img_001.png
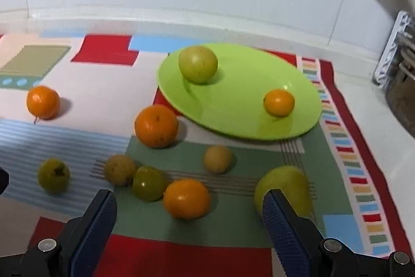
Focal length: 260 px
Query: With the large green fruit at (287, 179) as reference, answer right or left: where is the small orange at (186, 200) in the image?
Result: Left.
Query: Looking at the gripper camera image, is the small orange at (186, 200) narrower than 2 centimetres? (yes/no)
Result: No.
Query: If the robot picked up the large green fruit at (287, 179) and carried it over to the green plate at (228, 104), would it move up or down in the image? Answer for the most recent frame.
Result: Up.
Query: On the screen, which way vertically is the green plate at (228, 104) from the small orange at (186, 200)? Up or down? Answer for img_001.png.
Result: Up.
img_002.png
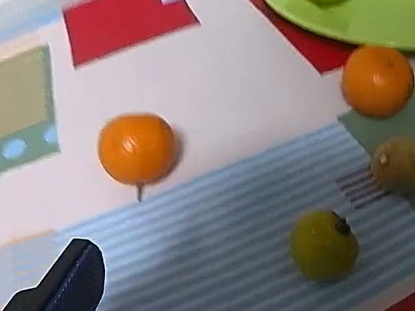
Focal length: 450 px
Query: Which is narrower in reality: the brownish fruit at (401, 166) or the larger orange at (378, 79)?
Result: The brownish fruit.
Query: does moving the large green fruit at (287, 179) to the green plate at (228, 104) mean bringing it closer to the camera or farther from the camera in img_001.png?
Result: Farther.
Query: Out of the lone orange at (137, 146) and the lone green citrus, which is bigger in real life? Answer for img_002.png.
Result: The lone orange.
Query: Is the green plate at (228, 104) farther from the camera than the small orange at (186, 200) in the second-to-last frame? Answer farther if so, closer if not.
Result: Farther.
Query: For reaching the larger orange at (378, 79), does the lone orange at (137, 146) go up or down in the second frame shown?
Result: Up.
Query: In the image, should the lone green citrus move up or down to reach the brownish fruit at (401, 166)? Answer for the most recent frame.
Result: Up.
